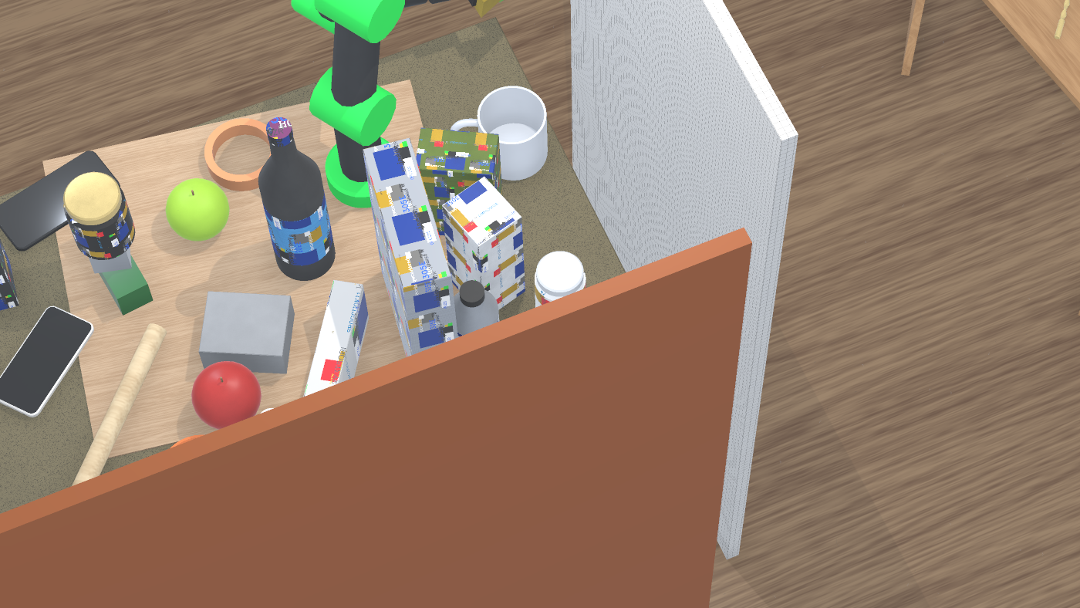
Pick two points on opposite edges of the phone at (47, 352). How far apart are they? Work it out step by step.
Physical size ≈ 14.2 cm
Edges: (11, 408), (73, 314)
Apparent size = sqrt((73 - 11)^2 + (408 - 314)^2) = 113 px
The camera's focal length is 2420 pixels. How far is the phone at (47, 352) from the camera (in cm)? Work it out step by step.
Distance from the camera = focal length * physical size / apparent size = 2420 * 14.2 / 113 = 304.1 cm
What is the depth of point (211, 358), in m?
2.982
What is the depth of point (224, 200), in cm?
306.3
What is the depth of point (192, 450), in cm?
239.3
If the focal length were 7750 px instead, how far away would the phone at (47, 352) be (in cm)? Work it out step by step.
Distance from the camera = focal length * physical size / apparent size = 7750 * 14.2 / 113 = 973.9 cm
